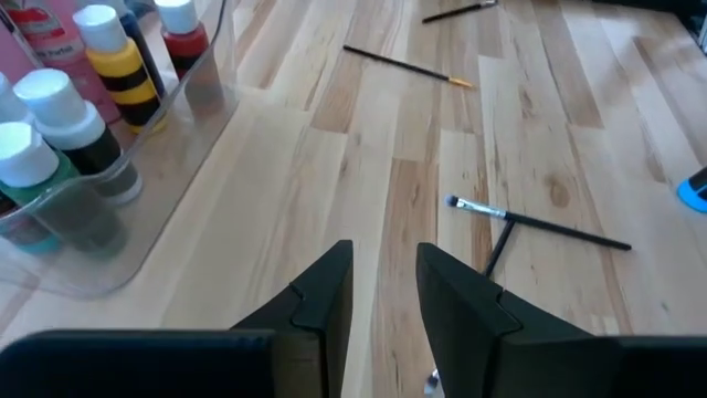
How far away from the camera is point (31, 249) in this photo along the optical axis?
0.775 feet

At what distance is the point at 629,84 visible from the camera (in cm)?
43.0

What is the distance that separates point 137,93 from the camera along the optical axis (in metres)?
0.28

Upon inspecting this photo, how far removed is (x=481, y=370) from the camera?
65 mm

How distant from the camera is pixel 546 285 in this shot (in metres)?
0.27

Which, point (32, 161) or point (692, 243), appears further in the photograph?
point (692, 243)

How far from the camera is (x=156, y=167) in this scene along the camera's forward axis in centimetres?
29.9

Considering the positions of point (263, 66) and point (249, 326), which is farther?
point (263, 66)

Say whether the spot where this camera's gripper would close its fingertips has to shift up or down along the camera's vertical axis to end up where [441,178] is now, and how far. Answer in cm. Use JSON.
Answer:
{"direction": "up", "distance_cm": 4.0}

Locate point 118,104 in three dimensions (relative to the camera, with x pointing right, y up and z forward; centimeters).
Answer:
(-19.3, 7.9, 28.8)

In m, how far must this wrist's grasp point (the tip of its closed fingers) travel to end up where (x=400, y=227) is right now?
0.18

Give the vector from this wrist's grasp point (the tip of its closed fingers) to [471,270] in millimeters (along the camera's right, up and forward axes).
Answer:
(17, 3, -26)

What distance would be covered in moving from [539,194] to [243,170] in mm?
261

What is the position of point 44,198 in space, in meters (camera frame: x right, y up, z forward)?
(-0.137, 0.002, 0.156)

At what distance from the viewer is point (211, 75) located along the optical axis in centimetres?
31.1

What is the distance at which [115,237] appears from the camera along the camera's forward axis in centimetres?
24.7

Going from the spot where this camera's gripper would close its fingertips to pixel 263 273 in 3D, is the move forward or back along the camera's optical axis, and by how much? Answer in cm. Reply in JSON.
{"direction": "forward", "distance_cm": 14.4}

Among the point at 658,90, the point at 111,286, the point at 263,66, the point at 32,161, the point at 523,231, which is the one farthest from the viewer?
the point at 658,90

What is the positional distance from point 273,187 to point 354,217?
7.2 centimetres

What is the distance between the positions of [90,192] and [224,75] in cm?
17.1

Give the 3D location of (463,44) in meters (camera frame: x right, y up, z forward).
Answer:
(0.136, 0.199, 0.451)

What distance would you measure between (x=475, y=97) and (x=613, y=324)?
0.25m

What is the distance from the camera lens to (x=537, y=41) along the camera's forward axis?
471mm

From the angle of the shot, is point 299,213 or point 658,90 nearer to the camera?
point 299,213

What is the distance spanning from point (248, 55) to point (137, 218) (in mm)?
223

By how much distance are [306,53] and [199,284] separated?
285 mm

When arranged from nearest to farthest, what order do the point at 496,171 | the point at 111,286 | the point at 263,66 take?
the point at 111,286 → the point at 496,171 → the point at 263,66
